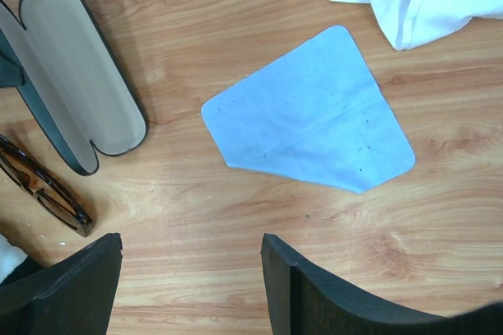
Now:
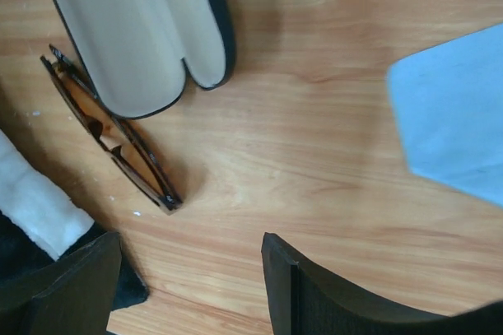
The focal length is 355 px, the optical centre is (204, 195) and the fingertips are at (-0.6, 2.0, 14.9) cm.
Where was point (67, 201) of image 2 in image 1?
[5, 241]
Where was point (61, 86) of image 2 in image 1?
out of view
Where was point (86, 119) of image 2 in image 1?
[17, 174]
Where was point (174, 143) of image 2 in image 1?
[83, 182]
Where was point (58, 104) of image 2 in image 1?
out of view
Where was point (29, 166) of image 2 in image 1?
out of view
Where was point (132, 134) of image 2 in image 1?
[52, 181]
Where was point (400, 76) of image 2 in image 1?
[207, 112]
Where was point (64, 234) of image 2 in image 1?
[3, 265]
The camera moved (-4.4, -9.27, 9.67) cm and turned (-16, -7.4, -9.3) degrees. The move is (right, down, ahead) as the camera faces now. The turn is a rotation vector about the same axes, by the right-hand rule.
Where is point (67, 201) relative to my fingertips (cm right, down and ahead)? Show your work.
In image 1: (5, 241)
Lens distortion: small
With the camera's turn undone = (5, 241) rotated by (16, 7.4, 9.3) degrees = (62, 114)
Disparity in y = 114 - 201 = -87 px
Pixels from centre = 114 - 195 = -81 px
Depth = (focal length × move down - pixels from centre × move ahead) / disparity = (355 × (-9.27) - (-81) × 9.67) / (-87) = (-3290.85 - (-783.27)) / (-87) = -2507.58 / (-87) = 28.8 cm
Right of the camera = (x - centre x) × depth / focal length = (67 - 204) × 28.8 / 355 = -11.1 cm
Down from the camera = (y - centre y) × depth / focal length = (201 - 195) × 28.8 / 355 = 0.5 cm
Offset = (right, down, depth) - fingertips = (-11.1, 0.5, 28.8) - (-0.6, 2.0, 14.9) = (-10.5, -1.5, 13.9) cm
Between the fingers? no
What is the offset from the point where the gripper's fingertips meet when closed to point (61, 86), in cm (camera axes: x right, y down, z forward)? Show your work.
In image 1: out of view, so can't triangulate
Depth ≈ 26.8 cm
Right of the camera = (x - centre x) × depth / focal length = (61 - 204) × 26.8 / 355 = -10.8 cm
Down from the camera = (y - centre y) × depth / focal length = (86 - 195) × 26.8 / 355 = -8.2 cm
Offset = (right, down, depth) - fingertips = (-10.8, -8.2, 26.8) - (-0.6, 2.0, 14.9) = (-10.2, -10.2, 11.9) cm
Between the fingers? no
